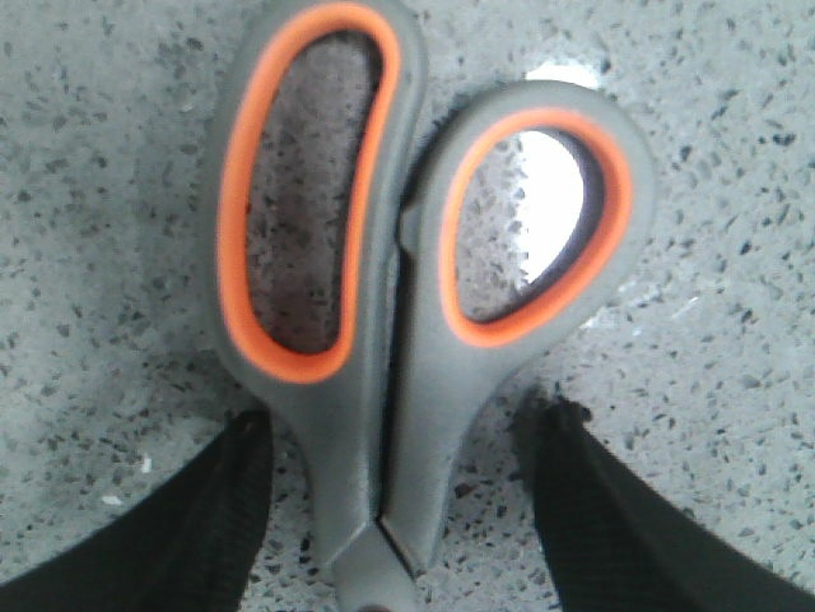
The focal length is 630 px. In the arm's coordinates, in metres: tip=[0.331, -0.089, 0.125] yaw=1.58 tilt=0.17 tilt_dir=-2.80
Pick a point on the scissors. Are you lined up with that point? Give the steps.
Scissors: at (380, 430)
Going straight down, the gripper lands at: (406, 455)
Offset right in the picture ≈ -0.005 m
Offset up in the picture ≈ 0.004 m
Picture right, in the arm's axes = (cos(yaw), sin(yaw)) = (cos(1.58), sin(1.58)) = (-0.009, 1.000)
Picture up, in the arm's axes = (-sin(yaw), cos(yaw)) = (-1.000, -0.009)
Move = offset right × picture right + offset up × picture up = -0.005 × (-0.009, 1.000) + 0.004 × (-1.000, -0.009) = (-0.004, -0.005) m
New position = tip + move = (0.331, -0.089) + (-0.004, -0.005) = (0.327, -0.094) m
Length of the move = √((-0.004)² + (-0.005)²) = 0.006 m
Lined up (within 0.02 m)? 0.006 < 0.02, so yes
